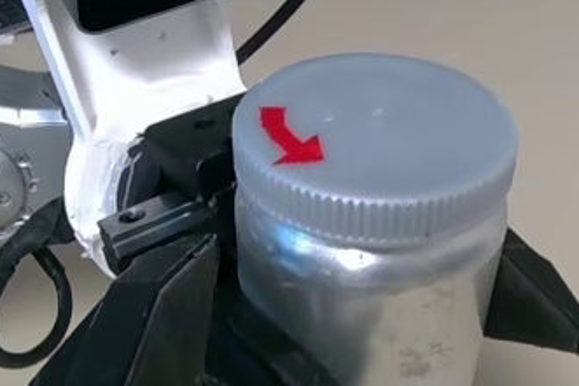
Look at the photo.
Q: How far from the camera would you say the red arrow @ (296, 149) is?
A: 12.9 cm
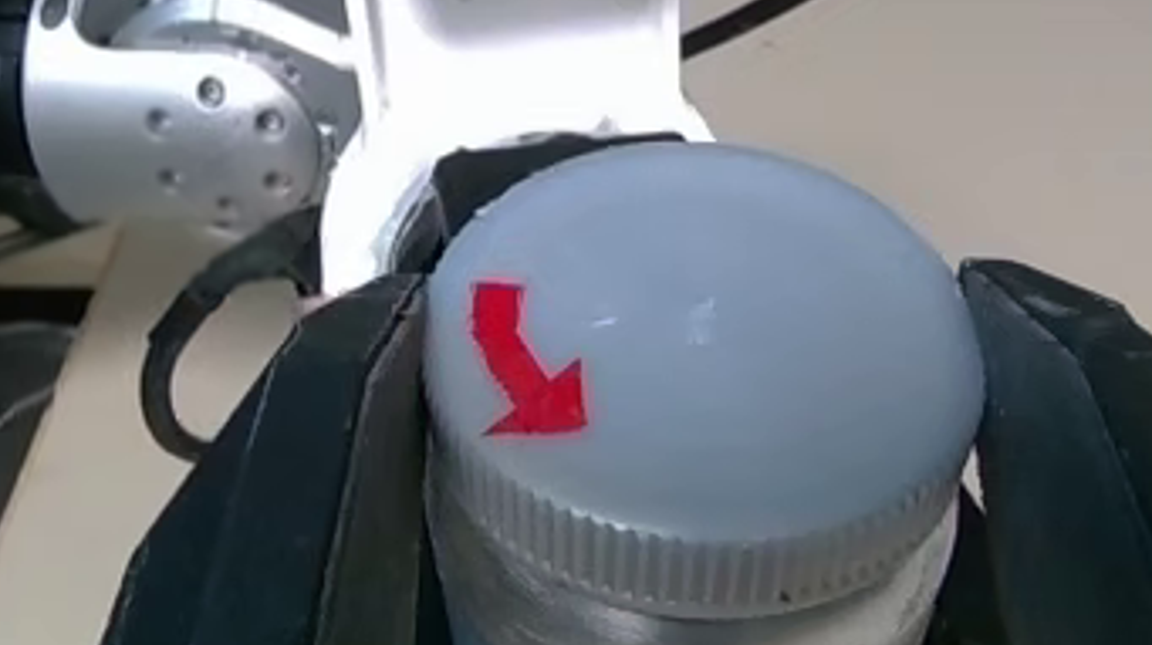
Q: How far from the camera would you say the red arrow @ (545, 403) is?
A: 11.2 cm
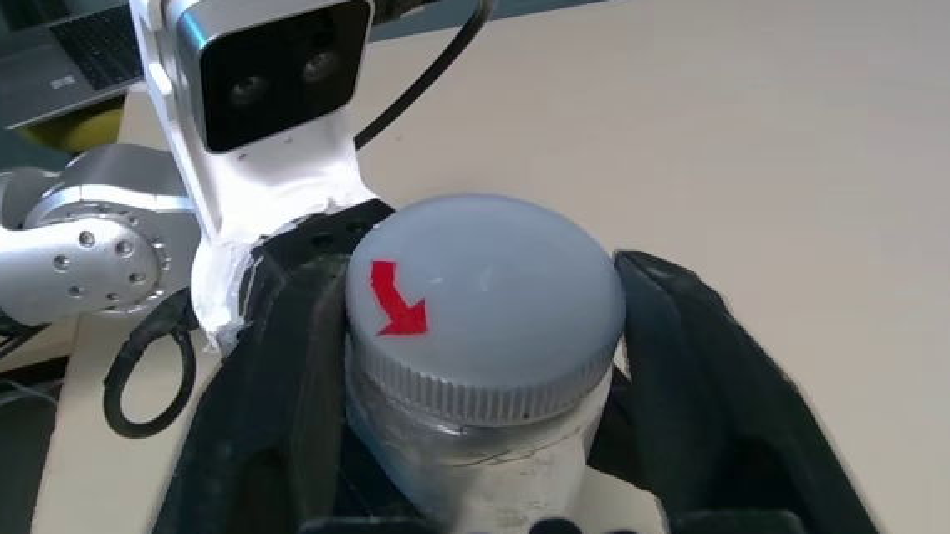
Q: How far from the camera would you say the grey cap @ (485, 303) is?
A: 11.7 cm
